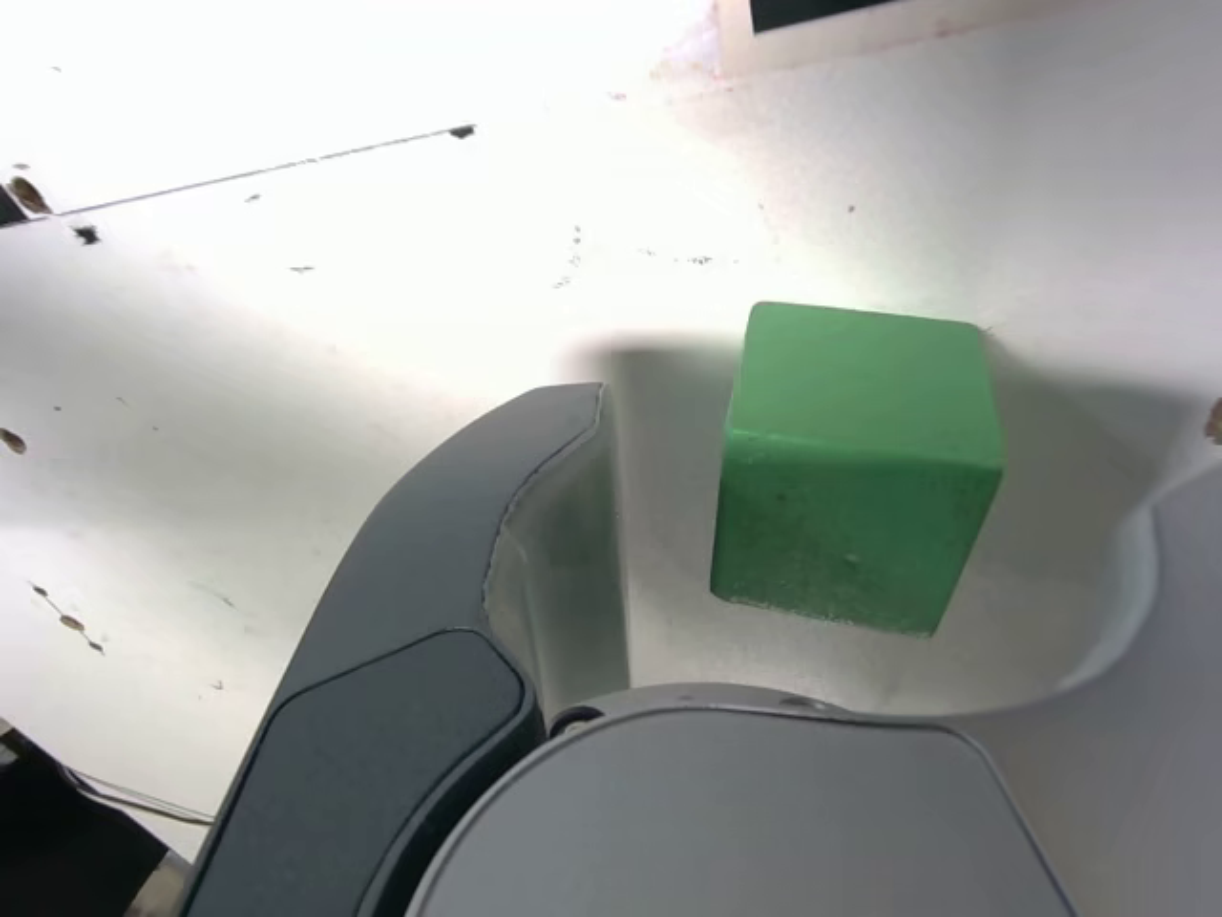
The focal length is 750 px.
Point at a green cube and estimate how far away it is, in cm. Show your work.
Pixel: (863, 459)
Opposite edges: (725, 454), (998, 485)
Size in the image = sqrt((998 - 725)^2 + (485 - 454)^2) = 275 px
Real size ≈ 3.7 cm
Distance = focal length * real size / size in the image = 750 * 3.7 / 275 = 10.1 cm
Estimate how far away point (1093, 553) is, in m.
0.156
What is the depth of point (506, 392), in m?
0.169
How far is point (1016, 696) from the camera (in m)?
0.192
